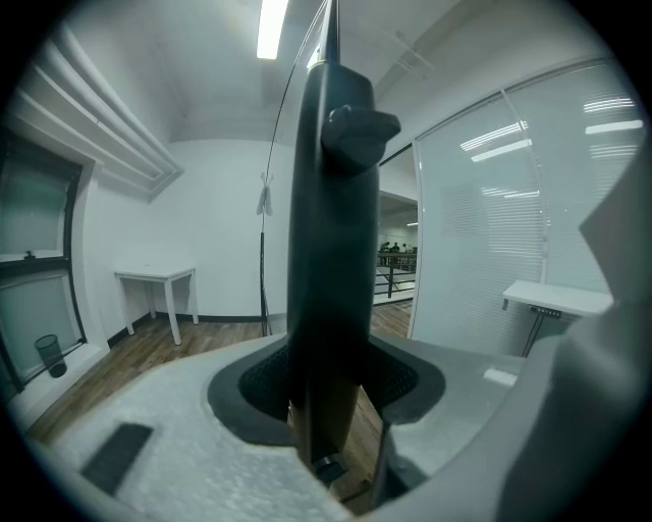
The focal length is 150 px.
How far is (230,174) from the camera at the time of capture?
169.6 cm

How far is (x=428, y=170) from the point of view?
1332 millimetres

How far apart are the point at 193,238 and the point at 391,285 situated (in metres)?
3.385

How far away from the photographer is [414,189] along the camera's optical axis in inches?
114.35

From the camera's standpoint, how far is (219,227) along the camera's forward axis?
1719 millimetres

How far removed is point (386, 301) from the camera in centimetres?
278.8

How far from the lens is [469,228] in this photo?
101.7 cm

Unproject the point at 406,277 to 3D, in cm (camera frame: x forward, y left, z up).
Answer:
(323.5, -181.7, -43.4)

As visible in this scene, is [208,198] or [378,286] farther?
[378,286]

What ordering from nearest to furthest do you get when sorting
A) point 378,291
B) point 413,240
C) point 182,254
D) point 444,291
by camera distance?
point 444,291 → point 182,254 → point 378,291 → point 413,240

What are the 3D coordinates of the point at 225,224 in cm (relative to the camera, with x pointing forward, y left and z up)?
(173.9, 128.8, 43.3)

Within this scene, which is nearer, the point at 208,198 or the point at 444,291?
the point at 444,291

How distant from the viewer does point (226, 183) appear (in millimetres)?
1692

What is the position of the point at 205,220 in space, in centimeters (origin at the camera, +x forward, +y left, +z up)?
(165.0, 155.8, 48.8)

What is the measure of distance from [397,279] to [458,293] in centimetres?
211.3

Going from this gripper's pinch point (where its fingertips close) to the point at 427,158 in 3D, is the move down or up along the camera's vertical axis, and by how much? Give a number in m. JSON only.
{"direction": "up", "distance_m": 1.139}

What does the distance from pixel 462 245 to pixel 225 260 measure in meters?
2.569

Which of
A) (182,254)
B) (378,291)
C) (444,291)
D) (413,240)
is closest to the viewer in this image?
(444,291)

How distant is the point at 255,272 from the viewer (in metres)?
1.896

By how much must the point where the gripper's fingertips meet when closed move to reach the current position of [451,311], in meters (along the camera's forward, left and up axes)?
(1.026, -1.133, -0.429)

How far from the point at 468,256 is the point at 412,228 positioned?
2.513m

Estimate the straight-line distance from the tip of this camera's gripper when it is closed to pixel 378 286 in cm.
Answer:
309.5

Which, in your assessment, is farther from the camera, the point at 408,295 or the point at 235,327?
the point at 408,295

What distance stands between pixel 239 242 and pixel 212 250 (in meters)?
0.384

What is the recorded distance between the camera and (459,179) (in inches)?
40.95

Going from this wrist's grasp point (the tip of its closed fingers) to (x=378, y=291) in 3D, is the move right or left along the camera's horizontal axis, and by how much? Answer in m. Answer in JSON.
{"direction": "right", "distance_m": 1.035}

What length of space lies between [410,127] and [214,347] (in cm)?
344.6
